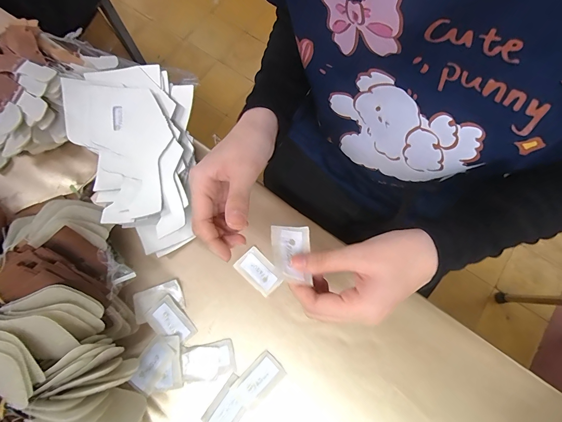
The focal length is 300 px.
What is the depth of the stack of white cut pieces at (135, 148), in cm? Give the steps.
Edge pixels: (146, 65), (146, 254)
True size ≈ 23.8 cm
Apparent size = 254 - 65 = 189 px
Depth = focal length * true size / apparent size = 300 * 23.8 / 189 = 37.8 cm
